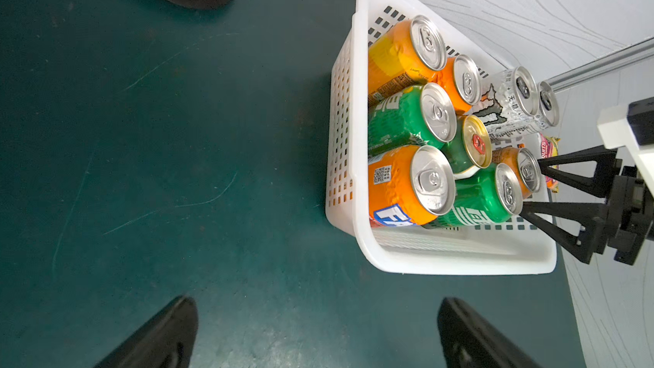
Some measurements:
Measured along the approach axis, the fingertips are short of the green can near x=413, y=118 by 158 mm.
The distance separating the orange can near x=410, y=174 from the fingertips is 132 mm.
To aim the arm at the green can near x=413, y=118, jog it 83 mm to the right and 21 mm up.
